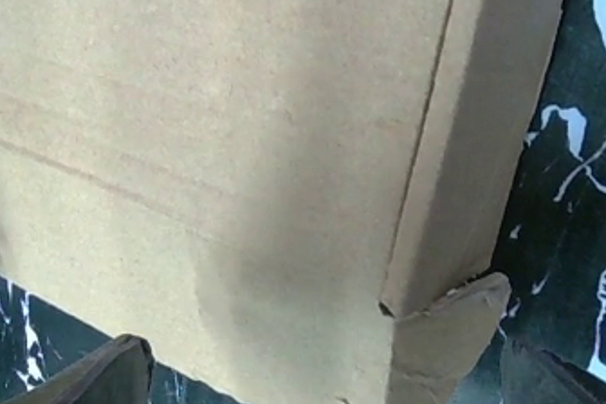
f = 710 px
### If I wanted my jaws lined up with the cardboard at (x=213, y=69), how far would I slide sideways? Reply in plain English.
The TCP must translate sideways to align with the cardboard at (x=213, y=69), by 23 millimeters left.

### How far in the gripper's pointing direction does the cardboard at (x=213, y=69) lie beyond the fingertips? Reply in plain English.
Only counting the approach direction, the cardboard at (x=213, y=69) is forward of the fingertip plane by 43 millimeters.

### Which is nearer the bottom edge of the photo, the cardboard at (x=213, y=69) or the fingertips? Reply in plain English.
The fingertips are closer to the bottom edge than the cardboard at (x=213, y=69).

